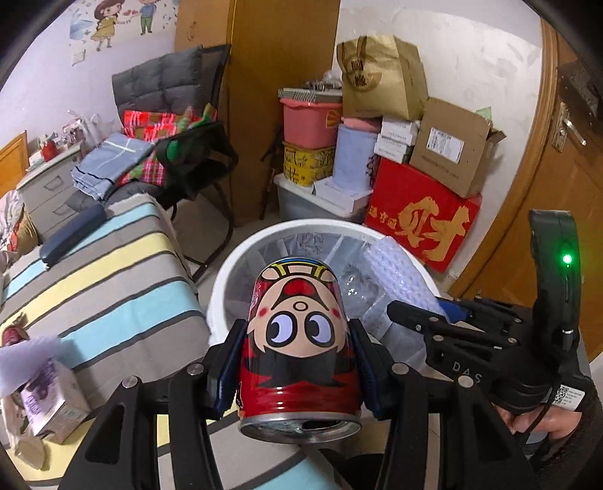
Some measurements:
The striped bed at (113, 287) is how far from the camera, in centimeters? Around 20 centimeters
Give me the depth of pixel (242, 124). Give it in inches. Around 30 inches
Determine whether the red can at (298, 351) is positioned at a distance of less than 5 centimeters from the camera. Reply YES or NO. NO
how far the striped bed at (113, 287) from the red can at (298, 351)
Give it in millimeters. Around 241 millimeters
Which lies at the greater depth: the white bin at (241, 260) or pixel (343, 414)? The white bin at (241, 260)
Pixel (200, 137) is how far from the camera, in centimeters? Around 57 centimeters
